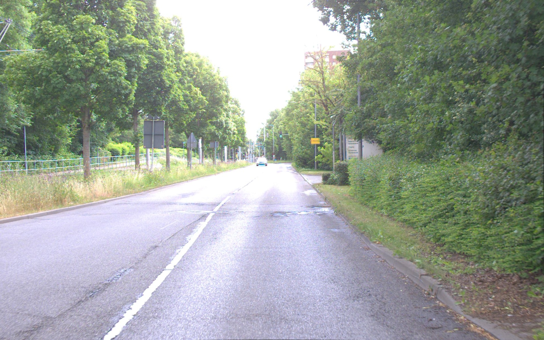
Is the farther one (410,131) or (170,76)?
(170,76)

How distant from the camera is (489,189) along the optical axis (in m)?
12.3

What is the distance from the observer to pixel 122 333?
27.5 ft

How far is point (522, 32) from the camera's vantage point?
11.3 meters

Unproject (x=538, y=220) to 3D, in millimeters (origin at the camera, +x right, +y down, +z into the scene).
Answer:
(2706, 542, 9798)

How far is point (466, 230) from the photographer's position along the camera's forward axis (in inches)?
520

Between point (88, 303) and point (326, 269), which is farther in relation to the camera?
point (326, 269)

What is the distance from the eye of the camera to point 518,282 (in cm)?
1035

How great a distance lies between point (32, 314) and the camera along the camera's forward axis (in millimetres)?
9440

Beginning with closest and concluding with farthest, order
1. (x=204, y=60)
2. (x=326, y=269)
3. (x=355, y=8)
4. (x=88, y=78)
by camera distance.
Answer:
(x=326, y=269) < (x=355, y=8) < (x=88, y=78) < (x=204, y=60)

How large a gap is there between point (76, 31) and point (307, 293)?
27309 millimetres

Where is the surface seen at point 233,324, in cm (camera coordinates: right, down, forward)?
(-34, 146, 900)

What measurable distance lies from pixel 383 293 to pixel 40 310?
12.7 ft

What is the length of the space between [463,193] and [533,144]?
2016mm

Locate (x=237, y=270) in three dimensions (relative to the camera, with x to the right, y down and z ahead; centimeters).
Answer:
(-44, 141, 1329)

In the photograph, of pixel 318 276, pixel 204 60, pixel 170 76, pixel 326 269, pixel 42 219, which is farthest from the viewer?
pixel 204 60

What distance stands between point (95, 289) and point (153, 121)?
44561mm

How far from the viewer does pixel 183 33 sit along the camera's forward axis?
62.7 m

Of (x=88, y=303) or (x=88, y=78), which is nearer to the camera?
(x=88, y=303)

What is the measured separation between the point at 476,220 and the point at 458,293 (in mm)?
2705

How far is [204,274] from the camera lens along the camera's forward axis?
12.9 meters

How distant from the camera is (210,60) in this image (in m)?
73.0

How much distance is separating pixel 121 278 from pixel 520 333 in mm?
5539
